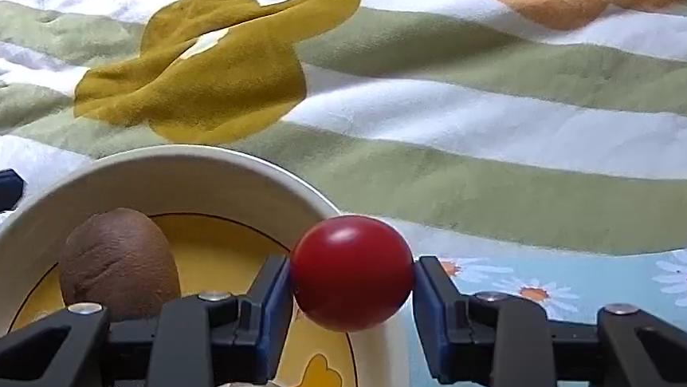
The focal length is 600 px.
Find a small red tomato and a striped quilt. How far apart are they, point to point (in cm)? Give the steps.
Small red tomato: pixel (351, 266), depth ≈ 13.3 cm
Striped quilt: pixel (564, 14), depth ≈ 55.3 cm
Gap in the image plane ≈ 25.8 cm
Depth gap = 55.3 - 13.3 = 42.0 cm
Straight-line distance = √(gap in the image plane² + depth gap²) = √(25.8² + 42.0²) = 49.3 cm
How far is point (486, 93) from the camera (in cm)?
51.9
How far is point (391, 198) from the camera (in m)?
0.472
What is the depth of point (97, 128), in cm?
53.9
